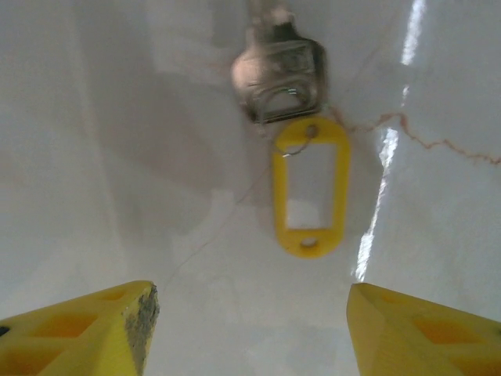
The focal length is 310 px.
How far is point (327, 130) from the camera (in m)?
0.087
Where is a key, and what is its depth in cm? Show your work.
Position in the image: (280, 62)
Endpoints: (234, 63), (325, 60)
Size in the image = sqrt((325 - 234)**2 + (63 - 60)**2) = 91 px
True size ~ 2.4 cm
Depth = focal length * true size / size in the image = 310 * 2.4 / 91 = 8.2 cm
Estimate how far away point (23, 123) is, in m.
0.093
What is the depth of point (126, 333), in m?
0.074
